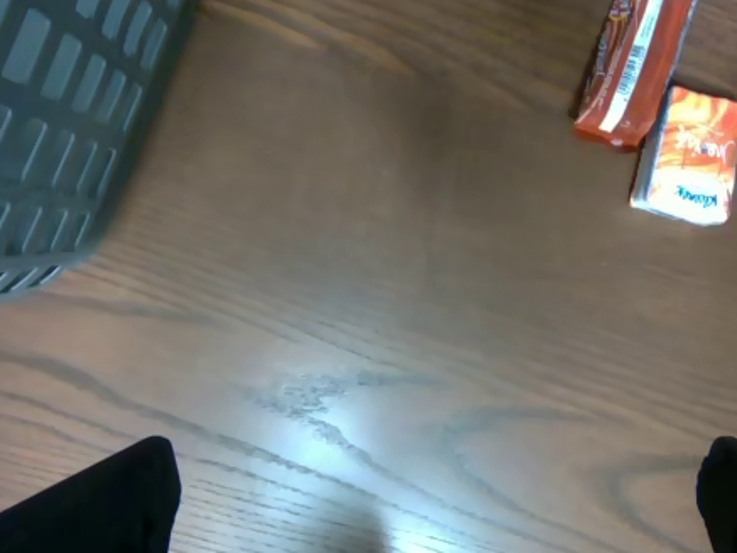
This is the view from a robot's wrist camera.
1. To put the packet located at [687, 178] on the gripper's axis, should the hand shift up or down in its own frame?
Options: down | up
down
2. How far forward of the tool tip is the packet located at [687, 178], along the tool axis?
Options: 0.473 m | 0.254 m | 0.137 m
0.254 m
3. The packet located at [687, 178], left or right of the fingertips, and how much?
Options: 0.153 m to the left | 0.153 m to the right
0.153 m to the right
